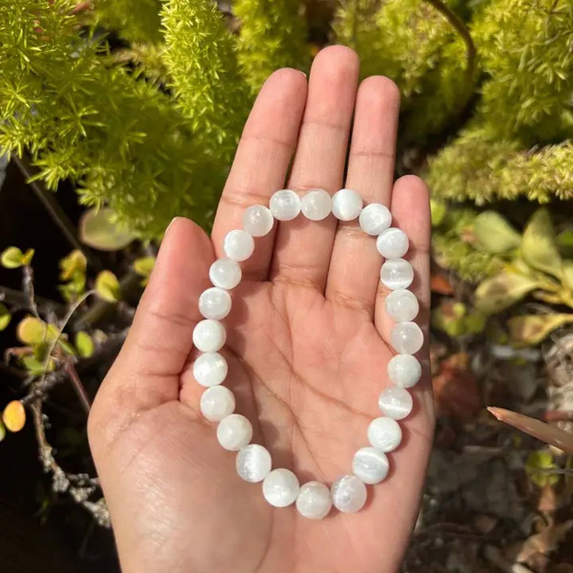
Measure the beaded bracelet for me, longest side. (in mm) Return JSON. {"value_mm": 82}
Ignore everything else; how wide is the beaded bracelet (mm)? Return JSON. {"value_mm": 56}
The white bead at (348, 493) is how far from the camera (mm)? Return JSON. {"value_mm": 225}
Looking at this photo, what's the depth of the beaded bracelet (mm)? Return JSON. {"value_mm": 236}
